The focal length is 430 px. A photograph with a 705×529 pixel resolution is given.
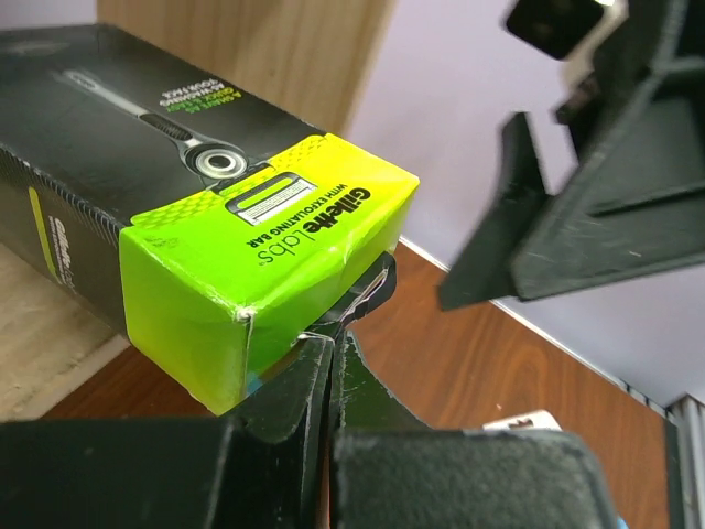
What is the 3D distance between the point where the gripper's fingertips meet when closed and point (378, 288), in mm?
23

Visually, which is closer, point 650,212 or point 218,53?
point 650,212

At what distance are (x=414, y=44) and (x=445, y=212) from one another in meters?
0.224

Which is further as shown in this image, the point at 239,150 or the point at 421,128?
the point at 421,128

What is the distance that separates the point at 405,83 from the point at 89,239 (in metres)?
0.511

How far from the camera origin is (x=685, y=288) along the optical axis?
521mm

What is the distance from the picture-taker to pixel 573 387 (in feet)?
1.763

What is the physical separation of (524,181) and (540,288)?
11.8 centimetres

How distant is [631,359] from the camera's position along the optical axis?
604 mm

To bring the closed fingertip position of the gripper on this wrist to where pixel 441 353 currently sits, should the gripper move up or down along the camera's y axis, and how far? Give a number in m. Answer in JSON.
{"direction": "down", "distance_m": 0.075}

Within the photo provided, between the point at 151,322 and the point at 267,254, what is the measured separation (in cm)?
4.1

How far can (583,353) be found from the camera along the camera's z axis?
63.5cm

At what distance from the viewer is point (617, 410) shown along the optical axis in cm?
53.8

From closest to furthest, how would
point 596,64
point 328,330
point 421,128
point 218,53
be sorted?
1. point 328,330
2. point 596,64
3. point 218,53
4. point 421,128

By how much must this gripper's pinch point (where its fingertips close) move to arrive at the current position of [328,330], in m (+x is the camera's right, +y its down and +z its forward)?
(-0.001, -0.006, -0.020)

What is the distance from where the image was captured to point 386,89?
0.571 meters

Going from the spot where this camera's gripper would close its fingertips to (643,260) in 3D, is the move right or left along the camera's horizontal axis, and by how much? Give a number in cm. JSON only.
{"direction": "right", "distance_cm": 9.7}

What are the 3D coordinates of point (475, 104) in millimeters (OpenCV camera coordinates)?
(142, -202, 526)

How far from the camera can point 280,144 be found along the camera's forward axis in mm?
155

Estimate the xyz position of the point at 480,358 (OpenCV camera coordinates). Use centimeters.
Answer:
(14.6, 10.9, 51.6)

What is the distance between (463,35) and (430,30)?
0.041 m

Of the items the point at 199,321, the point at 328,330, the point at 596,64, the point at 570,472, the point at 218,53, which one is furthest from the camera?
the point at 218,53

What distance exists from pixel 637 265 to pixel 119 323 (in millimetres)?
164

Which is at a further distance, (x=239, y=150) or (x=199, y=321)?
(x=239, y=150)

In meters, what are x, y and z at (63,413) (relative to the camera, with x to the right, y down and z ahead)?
(-0.229, 0.113, 0.328)

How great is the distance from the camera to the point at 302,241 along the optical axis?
122 mm

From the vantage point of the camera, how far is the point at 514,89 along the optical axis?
496 mm
